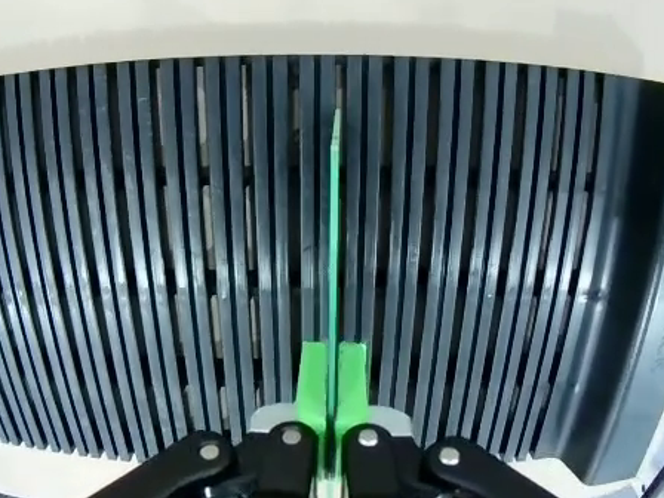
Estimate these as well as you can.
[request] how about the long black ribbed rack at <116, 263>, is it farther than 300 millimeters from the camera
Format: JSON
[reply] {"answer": false}
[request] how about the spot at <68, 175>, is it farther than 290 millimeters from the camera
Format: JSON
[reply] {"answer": false}
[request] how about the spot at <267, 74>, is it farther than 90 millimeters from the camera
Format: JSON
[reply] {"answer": true}
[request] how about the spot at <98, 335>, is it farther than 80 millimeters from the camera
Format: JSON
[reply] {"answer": true}
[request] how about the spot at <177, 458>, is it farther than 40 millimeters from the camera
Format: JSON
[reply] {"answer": true}
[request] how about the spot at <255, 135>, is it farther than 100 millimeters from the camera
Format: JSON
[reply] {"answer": true}
